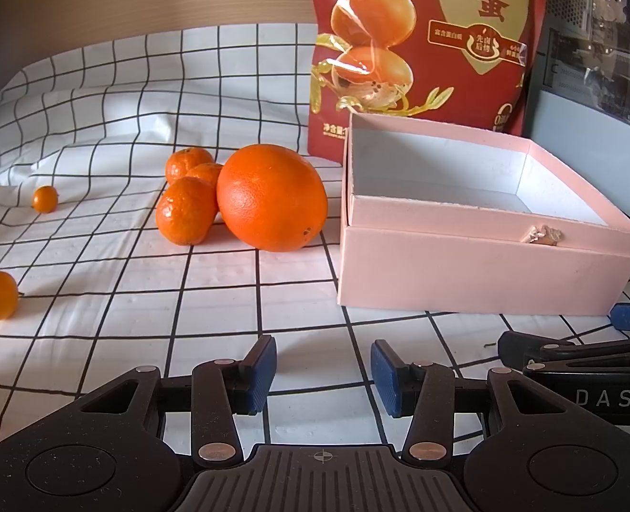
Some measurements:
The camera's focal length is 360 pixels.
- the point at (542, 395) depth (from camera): 7.3 centimeters
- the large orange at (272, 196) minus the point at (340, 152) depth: -18.5 centimeters
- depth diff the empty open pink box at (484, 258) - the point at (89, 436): 12.4 centimeters
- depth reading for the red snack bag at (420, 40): 30.2 centimeters
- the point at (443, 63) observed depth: 31.0 centimeters
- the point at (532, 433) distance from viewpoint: 5.7 centimeters
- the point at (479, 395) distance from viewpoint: 8.6 centimeters
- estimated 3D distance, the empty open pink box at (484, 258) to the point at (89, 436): 18.9 centimeters
